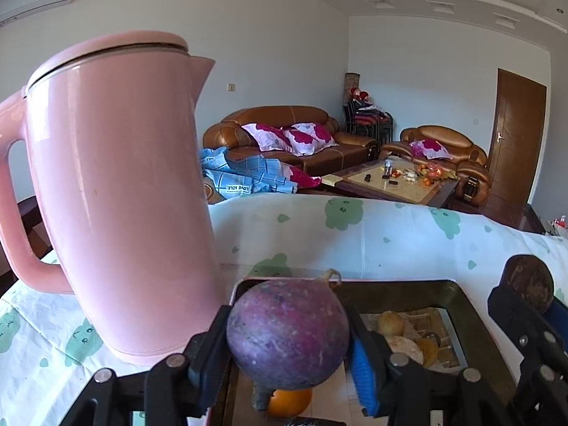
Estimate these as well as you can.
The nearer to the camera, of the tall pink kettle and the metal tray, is the tall pink kettle.
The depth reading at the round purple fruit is 8.0 centimeters.
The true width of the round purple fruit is 4.4 centimeters.
